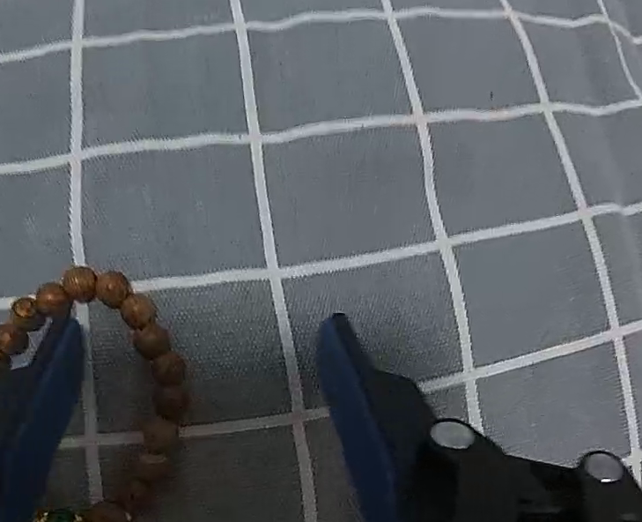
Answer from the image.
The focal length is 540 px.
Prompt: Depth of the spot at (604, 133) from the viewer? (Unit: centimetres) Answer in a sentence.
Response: The estimated depth of the spot at (604, 133) from the camera is 16.4 centimetres.

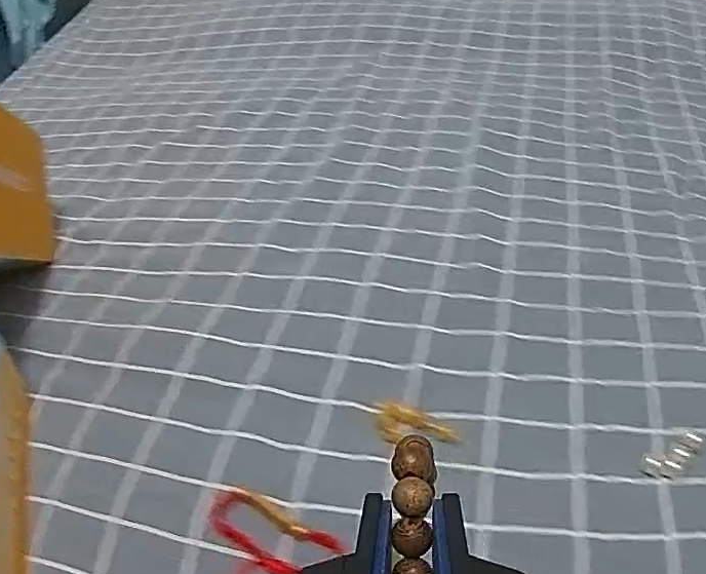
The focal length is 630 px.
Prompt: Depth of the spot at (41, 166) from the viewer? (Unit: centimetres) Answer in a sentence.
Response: The estimated depth of the spot at (41, 166) from the camera is 51.5 centimetres.

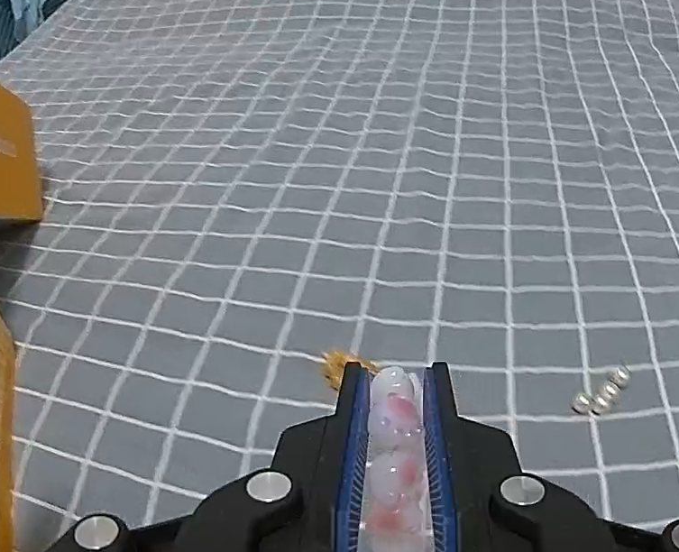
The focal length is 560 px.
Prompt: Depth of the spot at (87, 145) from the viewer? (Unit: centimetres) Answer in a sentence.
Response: The estimated depth of the spot at (87, 145) from the camera is 60.0 centimetres.

